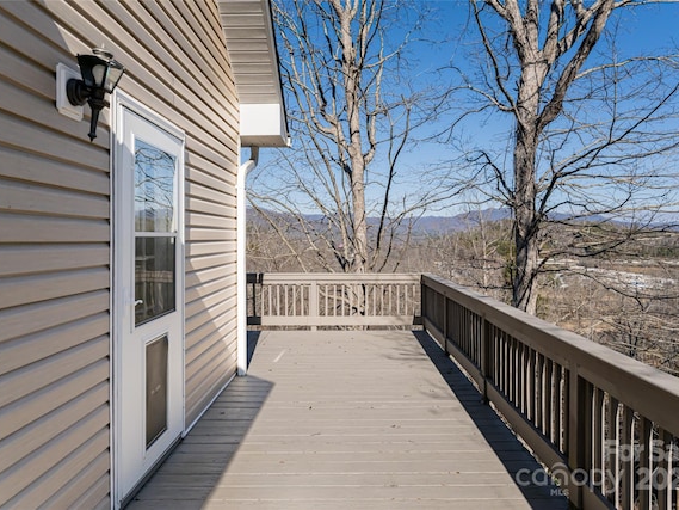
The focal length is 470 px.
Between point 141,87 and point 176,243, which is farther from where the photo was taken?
point 176,243

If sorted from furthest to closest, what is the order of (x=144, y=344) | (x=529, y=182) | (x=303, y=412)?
(x=529, y=182) → (x=303, y=412) → (x=144, y=344)

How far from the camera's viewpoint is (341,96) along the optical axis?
10.5 m

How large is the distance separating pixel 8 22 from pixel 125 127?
0.85 m

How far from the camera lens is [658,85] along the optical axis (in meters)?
5.71

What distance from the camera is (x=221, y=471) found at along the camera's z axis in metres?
2.80

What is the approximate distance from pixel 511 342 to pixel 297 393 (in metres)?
1.92

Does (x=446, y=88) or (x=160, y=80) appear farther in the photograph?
(x=446, y=88)

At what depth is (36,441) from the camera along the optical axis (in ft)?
5.56

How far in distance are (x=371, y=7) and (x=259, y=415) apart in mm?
8953

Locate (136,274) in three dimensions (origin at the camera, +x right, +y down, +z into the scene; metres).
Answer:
(-1.07, 0.10, 2.52)

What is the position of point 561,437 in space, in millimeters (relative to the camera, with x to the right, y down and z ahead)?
(1182, 972, 2508)

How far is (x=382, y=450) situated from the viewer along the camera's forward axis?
3.03 meters

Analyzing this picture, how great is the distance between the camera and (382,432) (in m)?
3.32

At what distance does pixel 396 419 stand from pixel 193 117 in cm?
271

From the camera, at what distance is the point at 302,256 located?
10.9 m

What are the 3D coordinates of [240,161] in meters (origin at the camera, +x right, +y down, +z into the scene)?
(-1.04, -0.98, 4.97)

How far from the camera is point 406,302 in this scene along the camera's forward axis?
6716 mm

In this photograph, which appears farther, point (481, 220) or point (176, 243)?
point (481, 220)

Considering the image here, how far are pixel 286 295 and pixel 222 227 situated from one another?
2.75 m

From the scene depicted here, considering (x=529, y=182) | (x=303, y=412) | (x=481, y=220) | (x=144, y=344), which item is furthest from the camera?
(x=481, y=220)

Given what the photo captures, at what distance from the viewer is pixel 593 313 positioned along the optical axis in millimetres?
7501

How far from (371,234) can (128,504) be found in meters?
8.47
